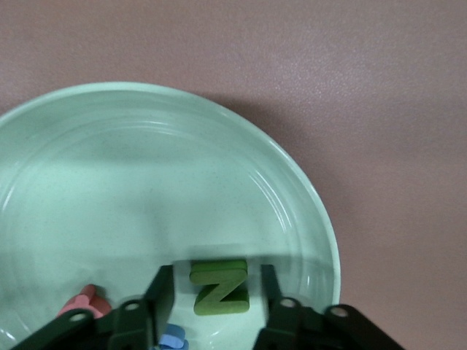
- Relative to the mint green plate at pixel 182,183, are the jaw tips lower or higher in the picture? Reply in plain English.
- In the picture, the jaw tips appear lower than the mint green plate at pixel 182,183.
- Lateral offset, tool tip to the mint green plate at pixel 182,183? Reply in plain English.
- The off-center distance of the mint green plate at pixel 182,183 from the gripper centerline is 1.6 centimeters to the left.
